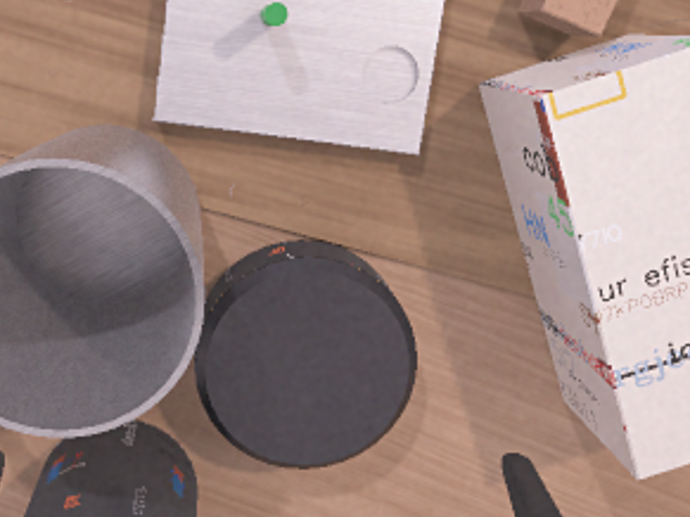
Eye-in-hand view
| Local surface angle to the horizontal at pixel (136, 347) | 88° |
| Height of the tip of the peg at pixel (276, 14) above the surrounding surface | 3.1 cm |
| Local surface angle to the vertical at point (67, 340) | 2° |
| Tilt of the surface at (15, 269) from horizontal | 88° |
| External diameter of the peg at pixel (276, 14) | 0.8 cm |
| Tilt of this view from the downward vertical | 17° |
